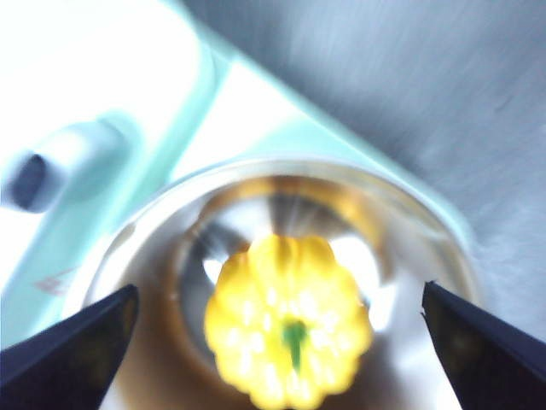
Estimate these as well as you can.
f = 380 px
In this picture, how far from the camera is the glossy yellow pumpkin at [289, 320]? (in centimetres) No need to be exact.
around 17 cm

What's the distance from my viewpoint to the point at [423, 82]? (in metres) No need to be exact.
around 0.26 m

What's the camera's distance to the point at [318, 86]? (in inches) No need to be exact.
around 10 in

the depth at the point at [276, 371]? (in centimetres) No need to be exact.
around 17 cm

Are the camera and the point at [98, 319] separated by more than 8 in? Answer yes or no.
no

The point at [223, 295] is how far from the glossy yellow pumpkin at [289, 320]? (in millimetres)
around 32 mm

